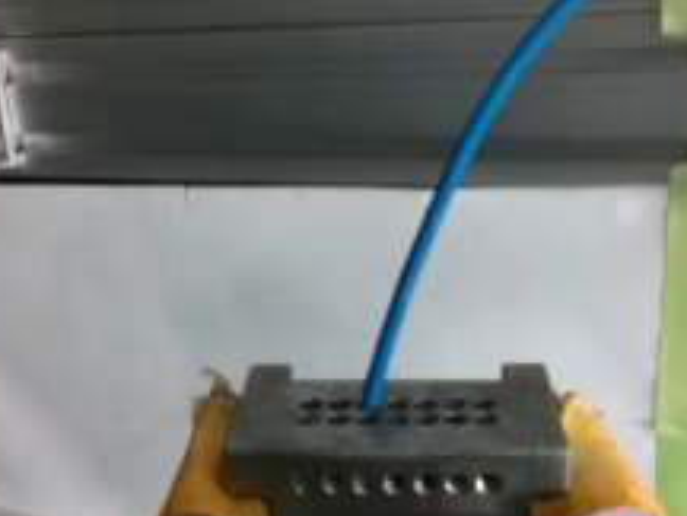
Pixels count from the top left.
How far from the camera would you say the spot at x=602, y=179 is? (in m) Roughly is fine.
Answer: The camera is 0.32 meters from the spot at x=602, y=179.
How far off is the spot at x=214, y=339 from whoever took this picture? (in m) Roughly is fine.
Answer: 0.41 meters.
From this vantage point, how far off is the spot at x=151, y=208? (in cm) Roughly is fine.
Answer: I'd estimate 40 centimeters.
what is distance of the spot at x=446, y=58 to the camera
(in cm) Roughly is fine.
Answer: Close to 34 centimeters.
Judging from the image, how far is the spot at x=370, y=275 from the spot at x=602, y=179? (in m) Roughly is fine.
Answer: approx 0.09 meters
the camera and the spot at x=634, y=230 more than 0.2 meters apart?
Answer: Yes.
